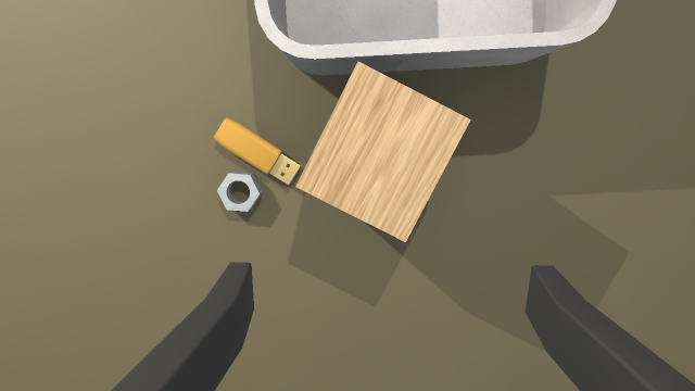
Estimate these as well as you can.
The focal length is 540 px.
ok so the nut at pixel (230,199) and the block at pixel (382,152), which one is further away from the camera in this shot It would be the nut.
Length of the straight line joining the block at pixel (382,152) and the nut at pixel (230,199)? Looks like 10.1 cm.
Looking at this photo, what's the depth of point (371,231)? Maybe 29.4 cm.
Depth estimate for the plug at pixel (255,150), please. Looks like 27.9 cm.
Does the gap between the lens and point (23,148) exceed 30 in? no
